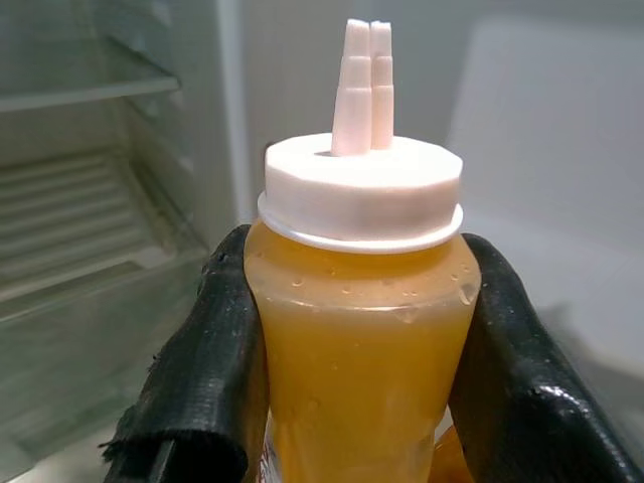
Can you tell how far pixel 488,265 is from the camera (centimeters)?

7.2 centimeters

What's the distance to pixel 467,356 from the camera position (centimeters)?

6.9 centimeters

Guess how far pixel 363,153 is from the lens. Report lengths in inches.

2.5 inches

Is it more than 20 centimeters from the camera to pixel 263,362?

nope

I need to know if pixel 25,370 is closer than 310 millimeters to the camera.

nope

